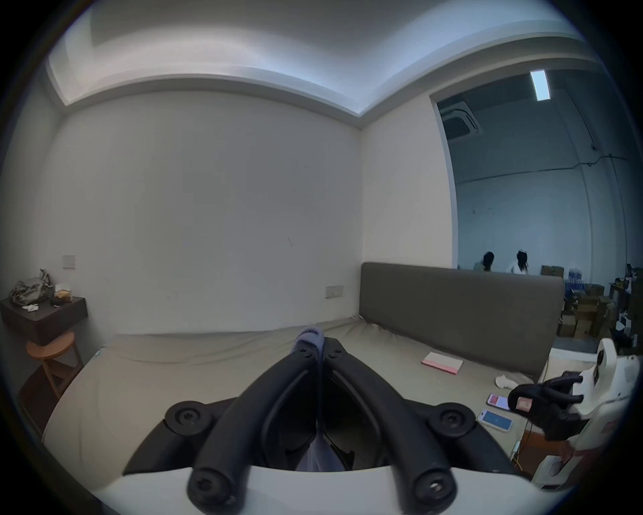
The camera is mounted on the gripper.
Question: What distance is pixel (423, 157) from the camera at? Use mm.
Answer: around 1117 millimeters

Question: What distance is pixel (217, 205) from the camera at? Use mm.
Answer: around 1097 millimeters

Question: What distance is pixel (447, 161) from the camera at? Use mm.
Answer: around 989 millimeters

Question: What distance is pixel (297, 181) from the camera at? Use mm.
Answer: around 1381 millimeters

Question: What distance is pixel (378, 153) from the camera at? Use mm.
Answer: around 1495 millimeters

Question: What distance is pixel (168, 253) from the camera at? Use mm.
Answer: around 949 millimeters

